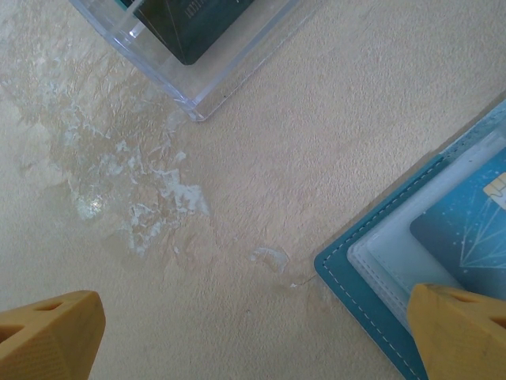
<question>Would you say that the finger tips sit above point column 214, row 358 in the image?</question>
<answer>Yes</answer>
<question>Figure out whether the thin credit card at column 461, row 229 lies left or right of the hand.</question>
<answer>Right</answer>
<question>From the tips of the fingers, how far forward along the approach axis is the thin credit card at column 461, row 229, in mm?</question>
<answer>~8 millimetres</answer>
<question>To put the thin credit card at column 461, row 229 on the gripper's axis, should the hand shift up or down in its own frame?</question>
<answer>Up</answer>
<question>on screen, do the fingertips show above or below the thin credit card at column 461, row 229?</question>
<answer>Below</answer>
